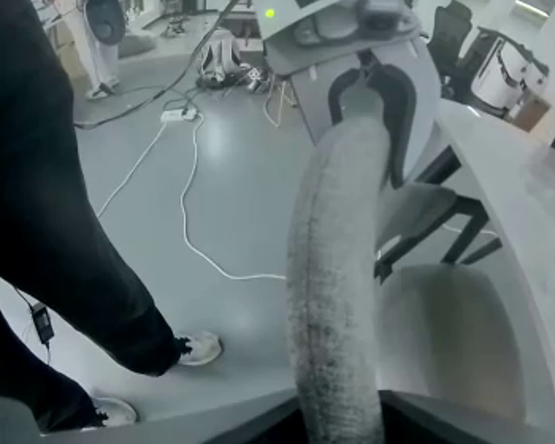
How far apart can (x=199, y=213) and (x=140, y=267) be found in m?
0.342

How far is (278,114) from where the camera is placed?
5.557 ft

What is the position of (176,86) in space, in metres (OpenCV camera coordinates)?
(-0.892, -1.148, 1.999)

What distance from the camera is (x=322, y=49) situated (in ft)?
0.471

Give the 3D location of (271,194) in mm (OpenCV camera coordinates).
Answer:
(-29, -137, 1221)

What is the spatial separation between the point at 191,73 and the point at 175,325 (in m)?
2.229

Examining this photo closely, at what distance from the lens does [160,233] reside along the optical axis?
1072 millimetres

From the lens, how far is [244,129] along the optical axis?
1570 mm

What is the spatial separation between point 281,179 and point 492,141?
1056mm

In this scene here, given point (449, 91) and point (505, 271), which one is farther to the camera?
point (449, 91)

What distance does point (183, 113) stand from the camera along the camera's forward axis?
1.636 metres

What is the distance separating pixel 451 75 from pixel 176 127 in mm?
2866

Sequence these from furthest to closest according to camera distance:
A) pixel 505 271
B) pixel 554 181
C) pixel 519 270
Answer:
pixel 505 271 > pixel 554 181 > pixel 519 270

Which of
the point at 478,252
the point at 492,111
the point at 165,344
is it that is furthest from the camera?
the point at 492,111

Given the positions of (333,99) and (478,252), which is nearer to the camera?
(333,99)

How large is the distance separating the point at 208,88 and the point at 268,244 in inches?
62.40

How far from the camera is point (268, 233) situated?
107.7 centimetres

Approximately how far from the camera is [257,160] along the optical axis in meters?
1.374

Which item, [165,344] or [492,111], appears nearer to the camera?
[165,344]

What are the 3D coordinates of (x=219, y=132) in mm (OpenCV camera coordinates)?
(-372, -558, 1538)

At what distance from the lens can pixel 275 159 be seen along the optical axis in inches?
54.82

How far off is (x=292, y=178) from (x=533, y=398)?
1.741m

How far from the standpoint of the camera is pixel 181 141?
1.479m
